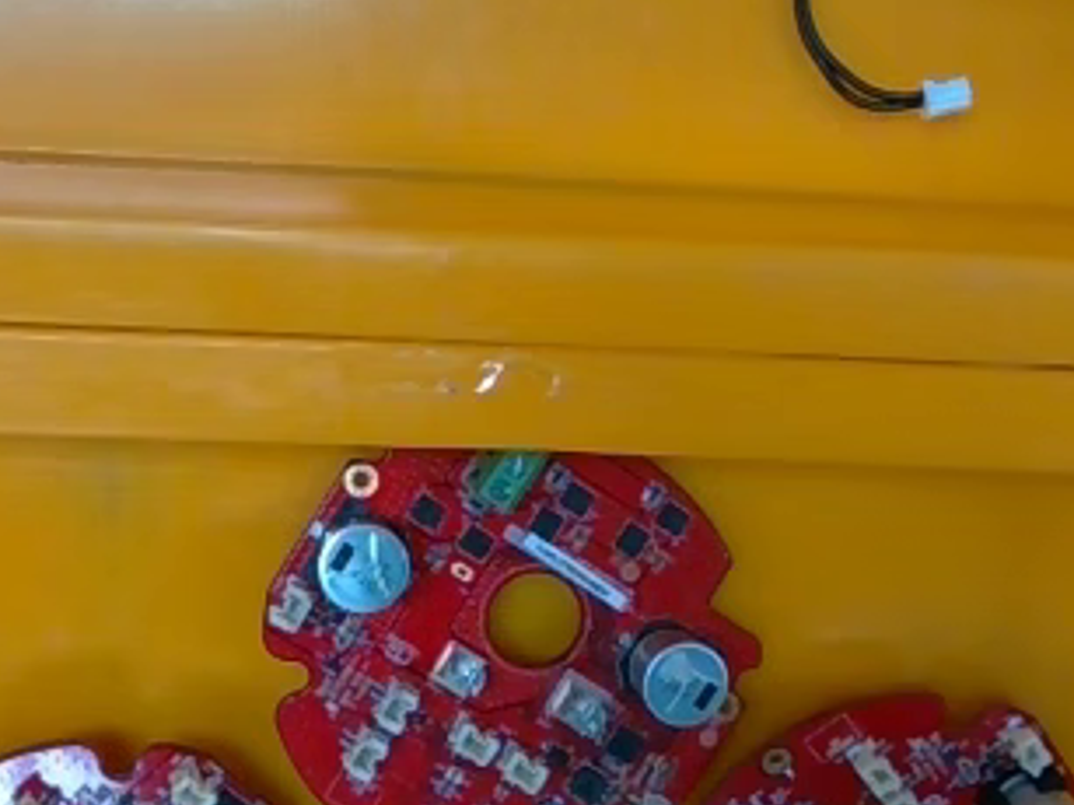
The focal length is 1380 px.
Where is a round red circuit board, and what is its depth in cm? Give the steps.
Position in the image: (411, 715)
Edges: (309, 668), (746, 668)
Size in the image = 746 - 309 = 437 px
True size: about 8.6 cm
Depth = focal length * true size / size in the image = 1380 * 8.6 / 437 = 27.2 cm
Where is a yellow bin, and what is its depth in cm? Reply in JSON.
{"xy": [131, 40], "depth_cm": 23.5}
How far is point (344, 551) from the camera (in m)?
0.245
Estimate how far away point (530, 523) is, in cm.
26.0
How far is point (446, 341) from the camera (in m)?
0.190
